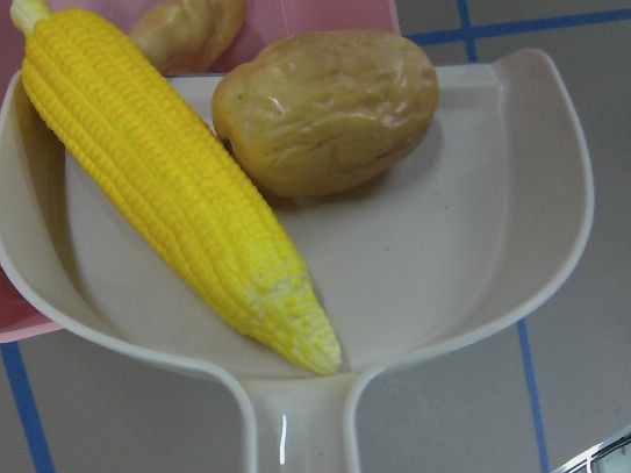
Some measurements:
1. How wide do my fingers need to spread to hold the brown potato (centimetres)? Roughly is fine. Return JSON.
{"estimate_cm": 8}
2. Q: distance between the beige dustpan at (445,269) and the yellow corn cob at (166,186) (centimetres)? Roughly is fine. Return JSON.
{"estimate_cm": 11}
